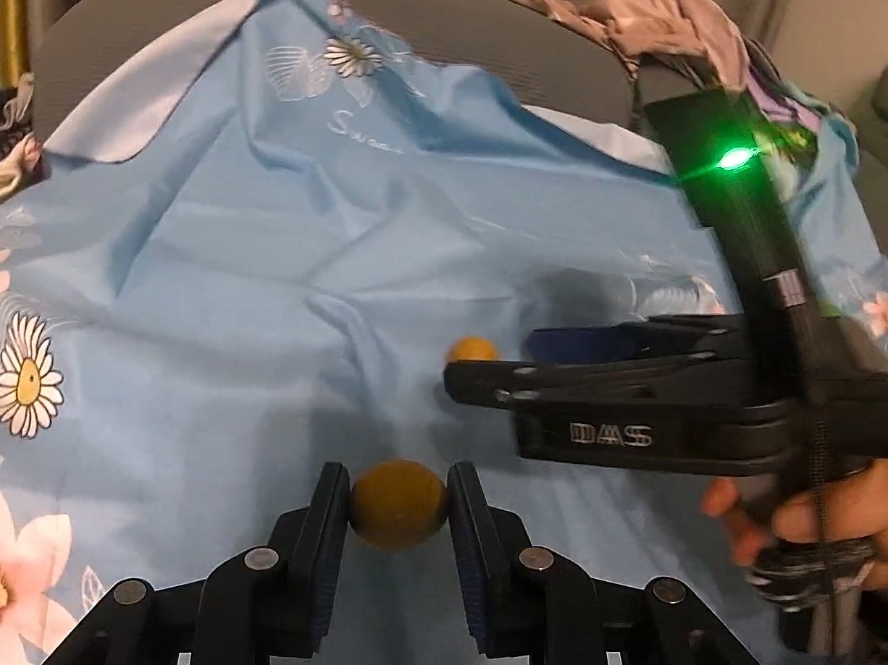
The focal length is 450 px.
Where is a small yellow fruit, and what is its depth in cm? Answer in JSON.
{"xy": [397, 514], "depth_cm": 10.5}
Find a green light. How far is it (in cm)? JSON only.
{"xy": [733, 158], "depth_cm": 8.0}
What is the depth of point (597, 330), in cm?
20.1
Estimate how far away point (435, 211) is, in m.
0.288
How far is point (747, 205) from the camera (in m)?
0.081
